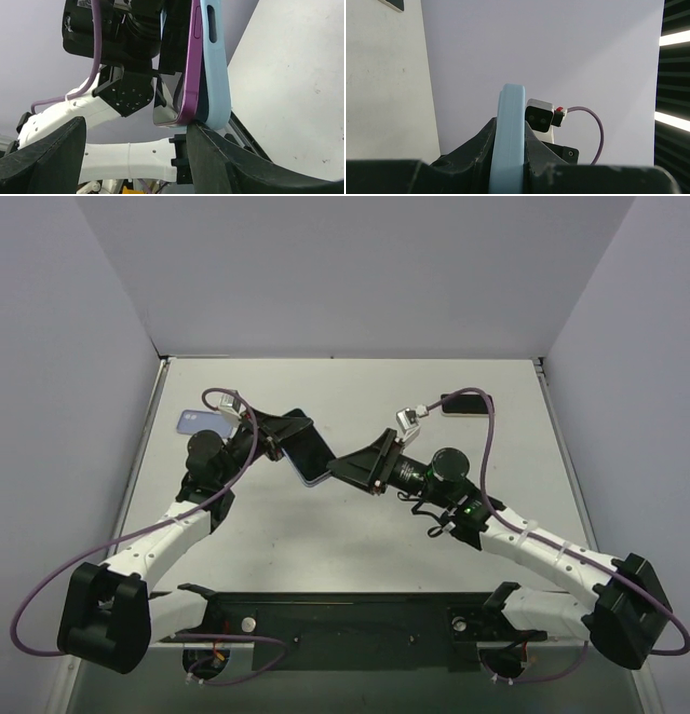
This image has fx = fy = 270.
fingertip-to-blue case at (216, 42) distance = 6 centimeters
